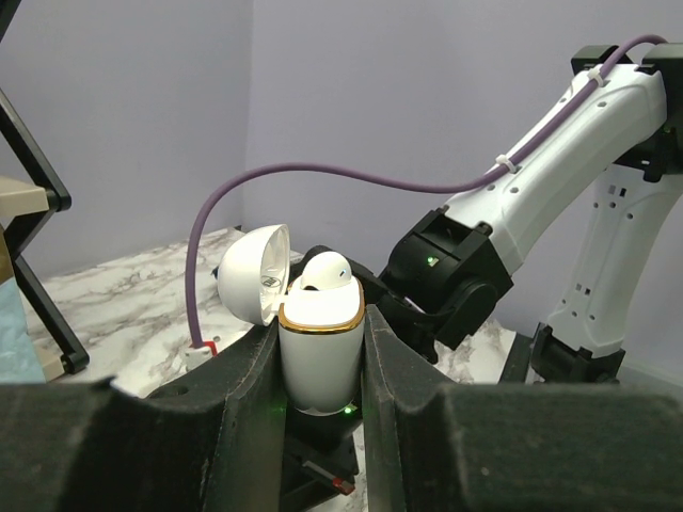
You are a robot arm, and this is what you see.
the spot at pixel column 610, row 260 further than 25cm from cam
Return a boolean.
true
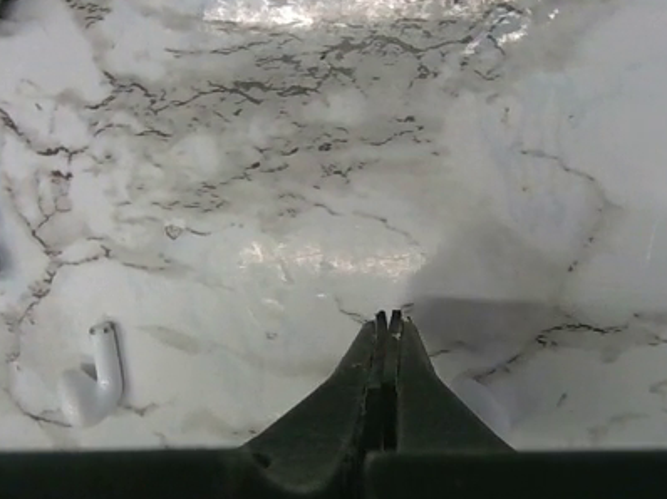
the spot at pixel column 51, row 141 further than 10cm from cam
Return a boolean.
true
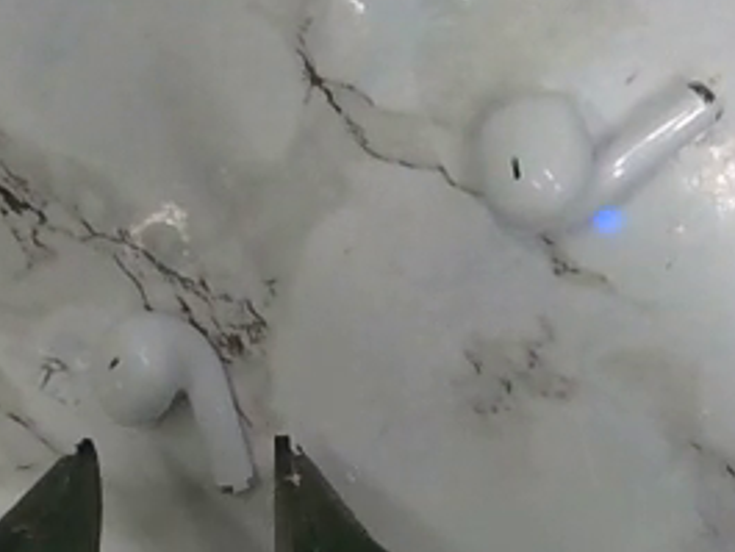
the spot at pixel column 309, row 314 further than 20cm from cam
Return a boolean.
false
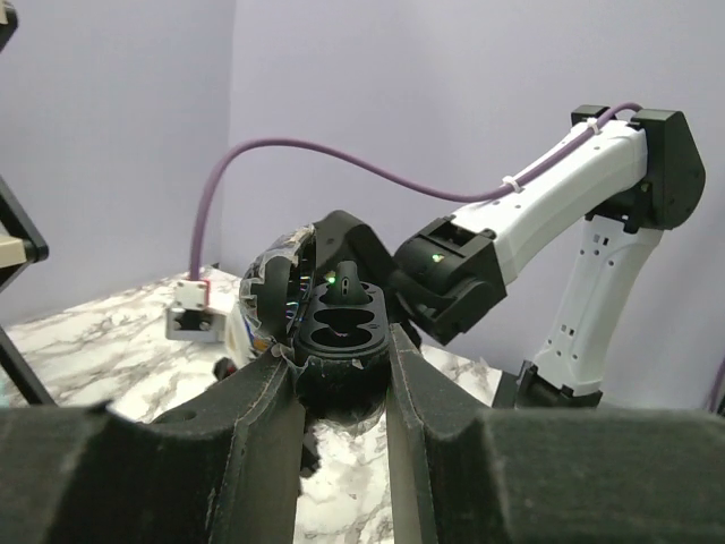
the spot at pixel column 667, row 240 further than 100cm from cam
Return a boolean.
false
